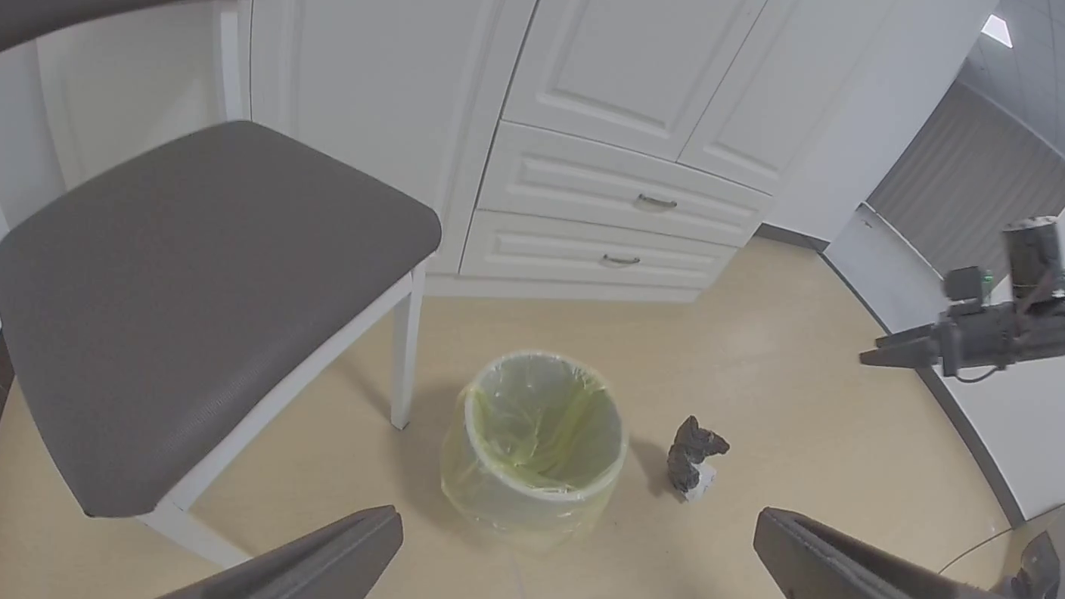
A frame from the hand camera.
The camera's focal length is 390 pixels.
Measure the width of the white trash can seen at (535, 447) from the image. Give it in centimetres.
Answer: about 22.0 centimeters
